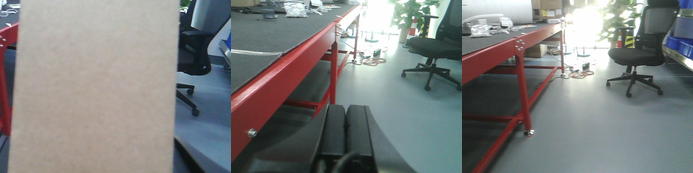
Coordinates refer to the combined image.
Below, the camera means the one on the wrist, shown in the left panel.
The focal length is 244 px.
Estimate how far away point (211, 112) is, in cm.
209.3
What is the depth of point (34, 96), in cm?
7.7
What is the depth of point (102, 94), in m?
0.076
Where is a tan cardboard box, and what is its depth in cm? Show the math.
Pixel: (95, 92)
Opposite edges: (14, 89), (174, 95)
Span in pixels = sqrt((174 - 14)**2 + (95 - 89)**2) = 160 px
Physical span ~ 5.0 cm
Depth = focal length * physical span / span in pixels = 244 * 5.0 / 160 = 7.6 cm
